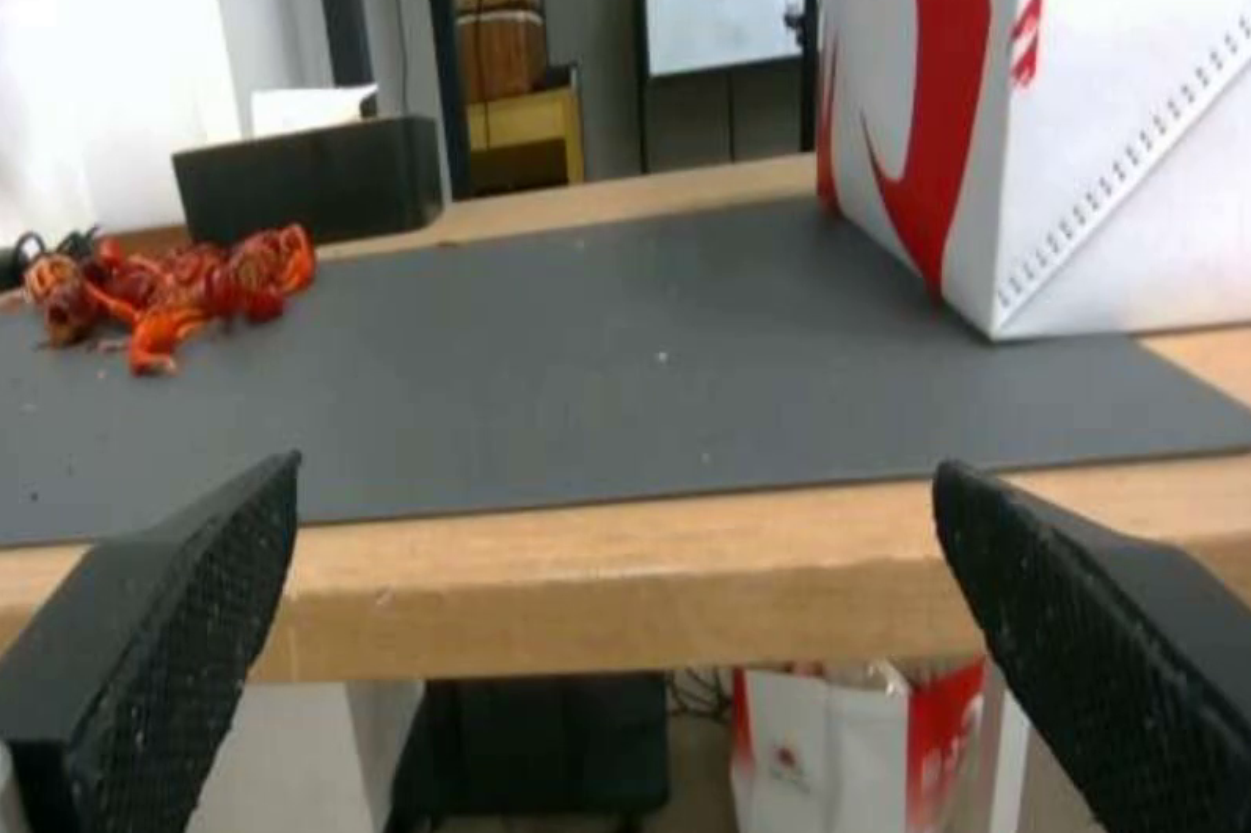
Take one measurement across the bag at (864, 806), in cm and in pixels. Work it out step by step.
Actual span ≈ 25.0 cm
Endpoints: (735, 804), (946, 808)
Span in pixels = √((946 - 735)² + (808 - 804)²) = 211 px
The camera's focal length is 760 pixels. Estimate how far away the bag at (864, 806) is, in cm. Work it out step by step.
Distance = focal length × actual span / span in pixels = 760 × 25.0 / 211 = 90.0 cm
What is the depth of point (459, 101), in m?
1.42
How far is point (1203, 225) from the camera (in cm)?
25.3
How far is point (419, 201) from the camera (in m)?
0.71
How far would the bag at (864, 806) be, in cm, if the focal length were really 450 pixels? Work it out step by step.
Distance = focal length × actual span / span in pixels = 450 × 25.0 / 211 = 53.3 cm
